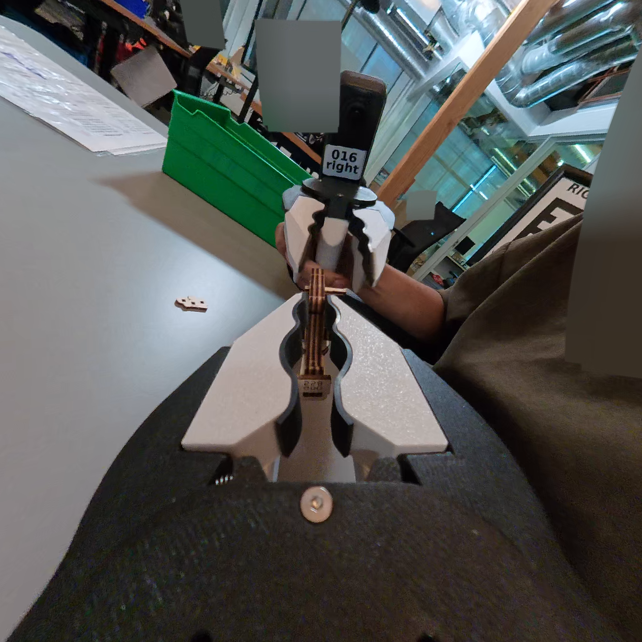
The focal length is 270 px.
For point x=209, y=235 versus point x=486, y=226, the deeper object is point x=486, y=226.
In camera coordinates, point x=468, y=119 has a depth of 4.7 m.
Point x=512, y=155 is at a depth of 4.2 m.
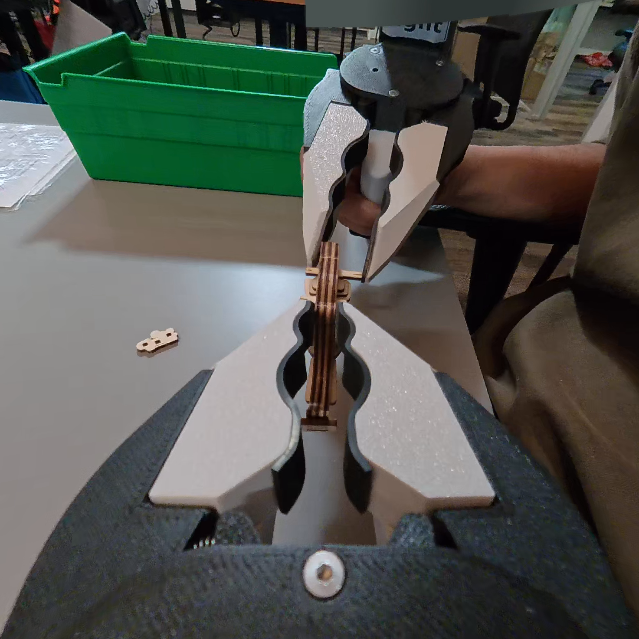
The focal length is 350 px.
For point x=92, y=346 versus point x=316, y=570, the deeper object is point x=92, y=346.
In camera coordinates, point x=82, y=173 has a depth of 0.4 m.
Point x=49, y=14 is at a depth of 2.8 m.
